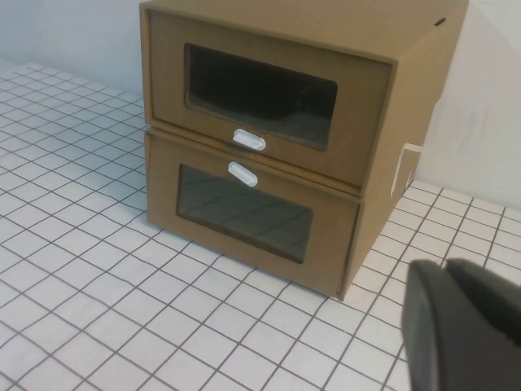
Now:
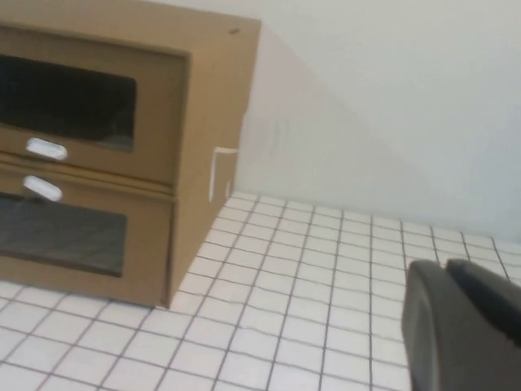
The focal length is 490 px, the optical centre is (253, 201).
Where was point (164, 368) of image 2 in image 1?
[336, 361]
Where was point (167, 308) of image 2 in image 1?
[341, 300]
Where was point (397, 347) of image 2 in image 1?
out of view
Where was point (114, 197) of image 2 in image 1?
[304, 192]
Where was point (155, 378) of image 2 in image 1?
[327, 369]
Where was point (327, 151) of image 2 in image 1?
out of view
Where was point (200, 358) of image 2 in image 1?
[371, 356]
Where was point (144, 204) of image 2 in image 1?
[331, 202]
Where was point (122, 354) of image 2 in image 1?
[299, 338]
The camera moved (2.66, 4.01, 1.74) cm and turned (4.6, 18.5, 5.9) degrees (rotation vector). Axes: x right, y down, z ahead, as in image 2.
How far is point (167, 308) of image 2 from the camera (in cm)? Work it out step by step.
In image 1: (341, 300)
Lens distortion: small
With the camera's turn undone = (341, 300) rotated by (-4.6, -18.5, -5.9) degrees = (194, 339)
Parallax in y = 339 - 308 = 31 px
Pixels from centre = 339 - 201 = 138 px
Depth = (focal length · move down - pixels from centre · move ahead) / parallax = (490 · 4.01 - 138 · 1.74) / 31 = (1964.9 - 240.12) / 31 = 1724.78 / 31 = 55.6 cm
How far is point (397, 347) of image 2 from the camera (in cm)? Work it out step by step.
In image 1: out of view, so can't triangulate
Depth by eye ≈ 53.9 cm
